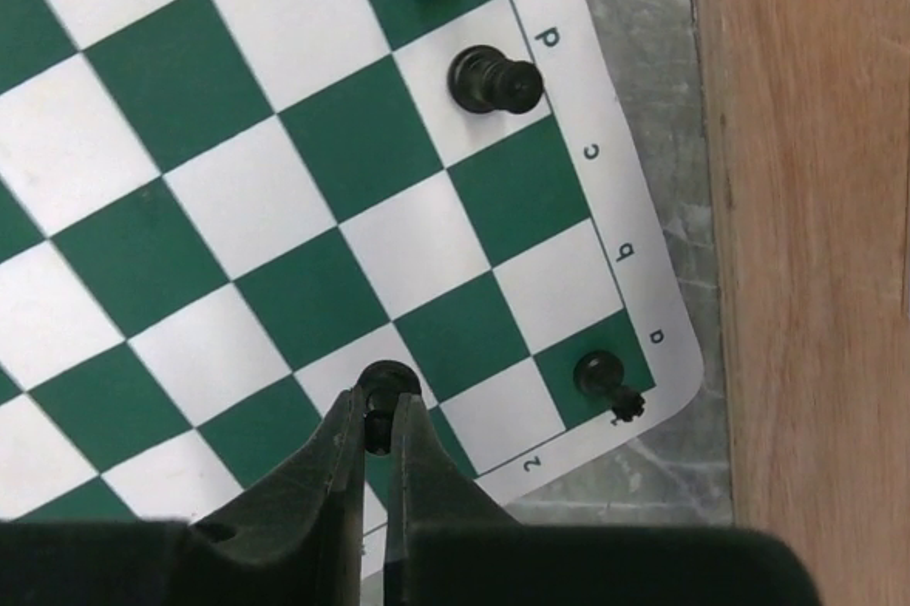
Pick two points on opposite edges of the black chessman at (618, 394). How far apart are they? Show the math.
Actual size ~ 2.8 cm
Edge pixels: (583, 358), (639, 415)
Apparent size = sqrt((639 - 583)**2 + (415 - 358)**2) = 80 px
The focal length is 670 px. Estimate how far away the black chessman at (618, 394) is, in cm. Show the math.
Distance = focal length * actual size / apparent size = 670 * 2.8 / 80 = 23.4 cm
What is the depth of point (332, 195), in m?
0.20
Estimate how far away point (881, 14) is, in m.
0.20
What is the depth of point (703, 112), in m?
0.21
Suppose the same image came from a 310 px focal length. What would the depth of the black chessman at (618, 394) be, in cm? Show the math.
Distance = focal length * actual size / apparent size = 310 * 2.8 / 80 = 10.8 cm
